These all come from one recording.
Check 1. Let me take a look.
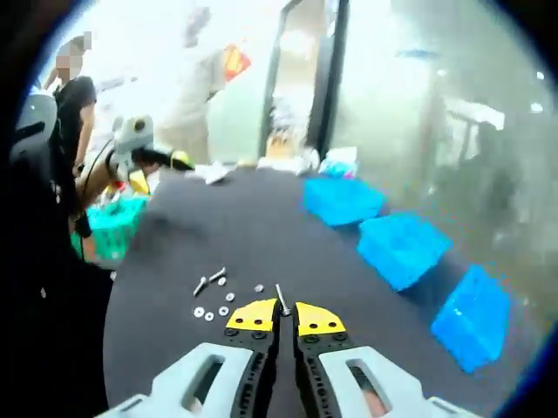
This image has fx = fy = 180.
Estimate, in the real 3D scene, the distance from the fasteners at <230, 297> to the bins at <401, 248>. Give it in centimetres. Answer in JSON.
{"answer_cm": 31}

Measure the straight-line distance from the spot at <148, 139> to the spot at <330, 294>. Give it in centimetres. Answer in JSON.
{"answer_cm": 39}

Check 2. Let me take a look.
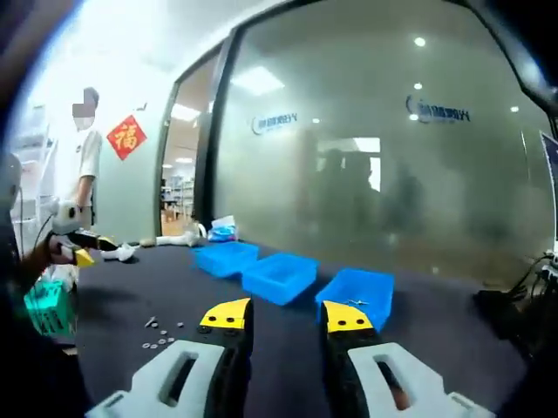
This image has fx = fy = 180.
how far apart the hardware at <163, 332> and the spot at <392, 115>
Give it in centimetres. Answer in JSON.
{"answer_cm": 77}

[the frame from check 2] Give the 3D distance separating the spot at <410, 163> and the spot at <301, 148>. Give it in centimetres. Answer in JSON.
{"answer_cm": 39}

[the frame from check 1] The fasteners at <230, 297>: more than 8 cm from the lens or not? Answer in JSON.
{"answer": true}

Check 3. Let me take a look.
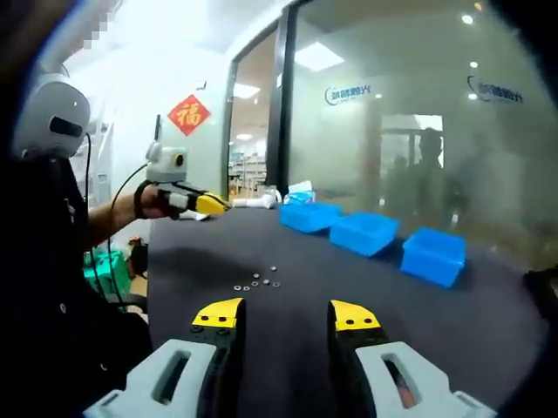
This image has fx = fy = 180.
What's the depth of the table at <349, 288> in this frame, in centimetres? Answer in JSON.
{"answer_cm": 24}

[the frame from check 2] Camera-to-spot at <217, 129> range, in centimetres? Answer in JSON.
{"answer_cm": 91}

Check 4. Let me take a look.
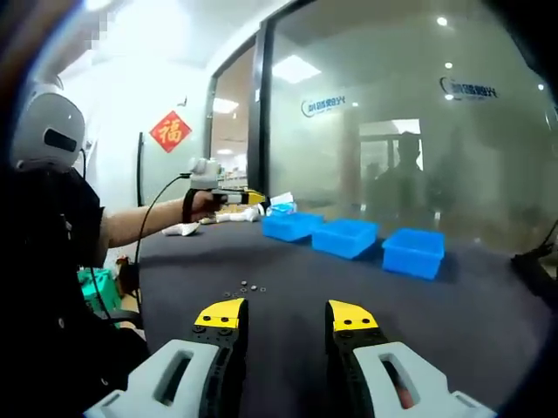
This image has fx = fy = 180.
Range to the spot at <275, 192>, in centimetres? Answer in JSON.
{"answer_cm": 103}

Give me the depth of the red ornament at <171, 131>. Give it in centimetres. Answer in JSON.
{"answer_cm": 142}

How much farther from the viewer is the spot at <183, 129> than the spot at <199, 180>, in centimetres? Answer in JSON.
{"answer_cm": 113}

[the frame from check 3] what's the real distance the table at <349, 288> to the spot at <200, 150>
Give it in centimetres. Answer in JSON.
{"answer_cm": 181}

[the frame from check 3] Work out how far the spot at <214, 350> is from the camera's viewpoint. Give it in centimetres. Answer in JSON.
{"answer_cm": 5}

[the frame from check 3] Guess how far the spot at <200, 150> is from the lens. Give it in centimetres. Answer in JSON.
{"answer_cm": 159}

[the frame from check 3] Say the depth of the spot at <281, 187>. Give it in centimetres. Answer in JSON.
{"answer_cm": 105}

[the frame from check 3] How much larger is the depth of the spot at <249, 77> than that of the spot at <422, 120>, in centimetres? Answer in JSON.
{"answer_cm": 93}

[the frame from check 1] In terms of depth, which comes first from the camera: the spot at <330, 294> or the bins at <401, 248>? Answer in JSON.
{"answer": "spot at <330, 294>"}

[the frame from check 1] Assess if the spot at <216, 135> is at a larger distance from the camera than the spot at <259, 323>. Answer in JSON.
{"answer": true}

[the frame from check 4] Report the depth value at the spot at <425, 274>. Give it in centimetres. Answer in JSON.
{"answer_cm": 24}

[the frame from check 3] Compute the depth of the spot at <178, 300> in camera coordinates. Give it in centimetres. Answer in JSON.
{"answer_cm": 19}

